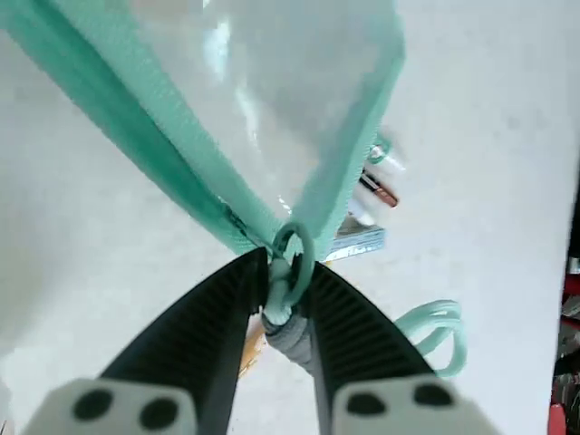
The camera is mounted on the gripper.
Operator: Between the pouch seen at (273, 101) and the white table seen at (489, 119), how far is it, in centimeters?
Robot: It's about 19.1 cm.
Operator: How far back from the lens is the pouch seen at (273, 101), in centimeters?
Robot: Maybe 24.5 cm.
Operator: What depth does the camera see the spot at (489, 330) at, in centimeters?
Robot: I'd estimate 37.2 cm.
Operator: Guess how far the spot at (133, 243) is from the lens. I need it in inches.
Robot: Roughly 9.4 in from the viewpoint.
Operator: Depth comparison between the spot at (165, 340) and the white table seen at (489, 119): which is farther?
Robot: The farther one is the white table seen at (489, 119).
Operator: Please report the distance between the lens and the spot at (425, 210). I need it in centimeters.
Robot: Around 32.3 cm.
